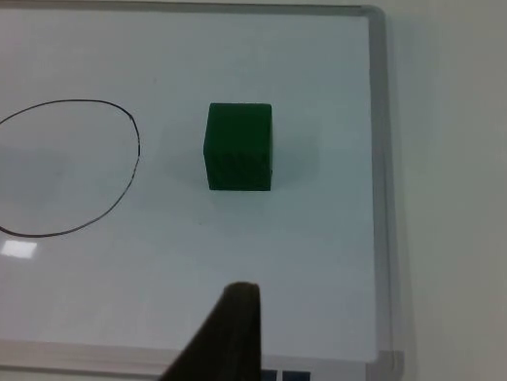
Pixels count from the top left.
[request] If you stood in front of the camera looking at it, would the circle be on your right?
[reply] yes
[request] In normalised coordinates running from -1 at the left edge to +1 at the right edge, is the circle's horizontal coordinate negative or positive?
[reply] negative
